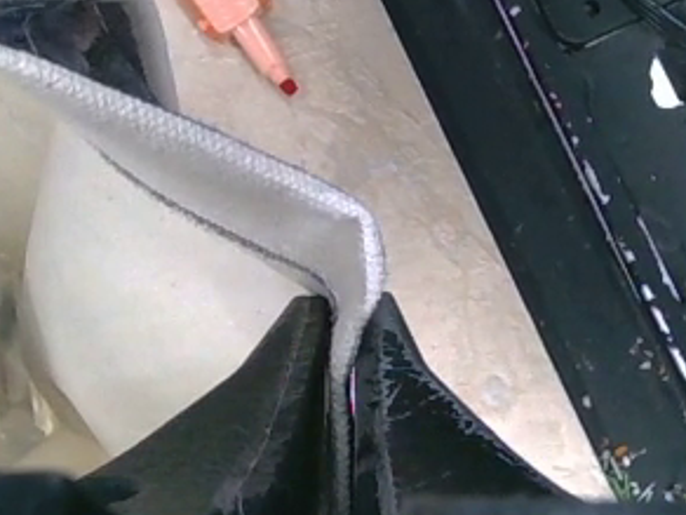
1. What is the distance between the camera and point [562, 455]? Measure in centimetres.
32.9 centimeters
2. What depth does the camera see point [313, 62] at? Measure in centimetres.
33.2 centimeters
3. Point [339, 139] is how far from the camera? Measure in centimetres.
33.3 centimeters
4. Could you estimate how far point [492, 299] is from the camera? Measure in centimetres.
32.9 centimeters
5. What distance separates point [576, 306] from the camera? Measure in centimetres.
32.7 centimeters
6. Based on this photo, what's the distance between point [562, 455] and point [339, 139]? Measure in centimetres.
13.8 centimeters
